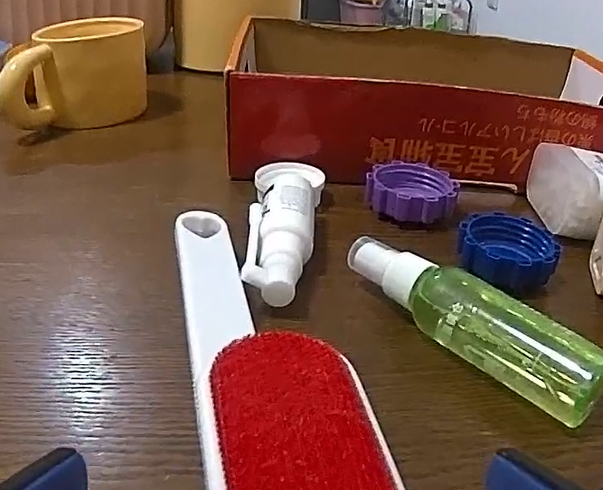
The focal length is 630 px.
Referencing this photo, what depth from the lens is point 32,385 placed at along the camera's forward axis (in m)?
0.230

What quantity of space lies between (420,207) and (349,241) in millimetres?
45

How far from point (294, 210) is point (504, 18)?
72.13 inches

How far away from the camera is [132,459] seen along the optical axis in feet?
0.662

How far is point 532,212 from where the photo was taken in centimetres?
38.5

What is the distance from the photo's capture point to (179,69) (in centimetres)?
65.2

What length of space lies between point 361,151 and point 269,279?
151 millimetres

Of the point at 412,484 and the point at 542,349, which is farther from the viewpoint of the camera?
the point at 542,349

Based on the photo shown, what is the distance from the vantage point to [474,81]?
23.24 inches

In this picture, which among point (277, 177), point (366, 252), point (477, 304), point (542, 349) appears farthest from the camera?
point (277, 177)

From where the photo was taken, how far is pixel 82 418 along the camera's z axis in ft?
0.711

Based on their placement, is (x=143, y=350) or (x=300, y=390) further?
(x=143, y=350)

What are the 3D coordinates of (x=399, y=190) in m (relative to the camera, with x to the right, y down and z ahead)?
(0.059, -0.034, 0.378)

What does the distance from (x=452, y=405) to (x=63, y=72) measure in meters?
0.388

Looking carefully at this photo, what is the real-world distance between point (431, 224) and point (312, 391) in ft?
0.635

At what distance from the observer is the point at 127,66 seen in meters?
0.480

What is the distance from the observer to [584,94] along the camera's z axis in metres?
0.547

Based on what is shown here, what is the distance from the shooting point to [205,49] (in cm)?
63.2

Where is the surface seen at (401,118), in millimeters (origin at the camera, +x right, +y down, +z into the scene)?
(61, -78, 378)

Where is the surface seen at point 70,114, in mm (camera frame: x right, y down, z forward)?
(-185, -108, 476)

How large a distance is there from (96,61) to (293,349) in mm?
344

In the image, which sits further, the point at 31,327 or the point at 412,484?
the point at 31,327

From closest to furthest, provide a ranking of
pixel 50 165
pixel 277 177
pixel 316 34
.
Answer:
pixel 277 177 < pixel 50 165 < pixel 316 34
